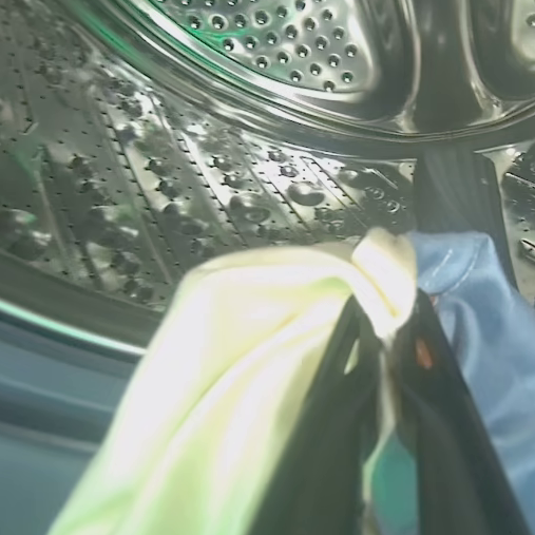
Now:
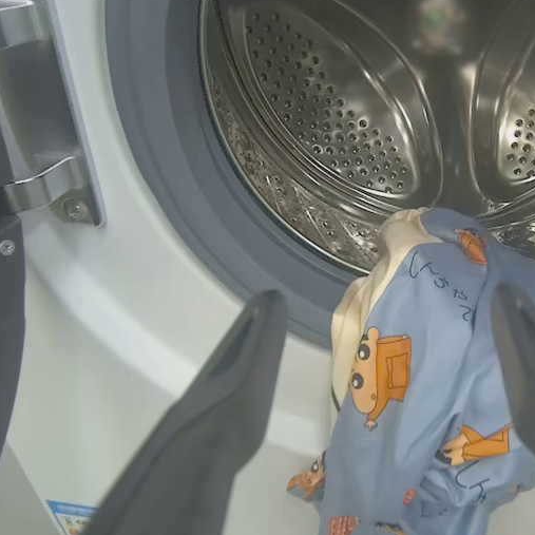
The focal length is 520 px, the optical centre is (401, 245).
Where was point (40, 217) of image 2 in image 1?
out of view
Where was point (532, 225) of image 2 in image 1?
out of view
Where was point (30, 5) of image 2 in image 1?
out of view
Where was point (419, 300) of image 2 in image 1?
out of view
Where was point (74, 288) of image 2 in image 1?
out of view
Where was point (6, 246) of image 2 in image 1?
out of view
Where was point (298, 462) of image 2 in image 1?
out of view
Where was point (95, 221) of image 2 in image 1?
out of view
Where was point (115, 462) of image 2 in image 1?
out of view
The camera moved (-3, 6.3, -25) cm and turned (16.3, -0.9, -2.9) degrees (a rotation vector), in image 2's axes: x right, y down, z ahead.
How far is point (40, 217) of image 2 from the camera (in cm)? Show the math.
Match in image 1: out of view, so can't triangulate
Depth: about 29.7 cm
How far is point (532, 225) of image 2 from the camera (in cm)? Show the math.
Match in image 1: out of view, so can't triangulate
Depth: about 64.5 cm
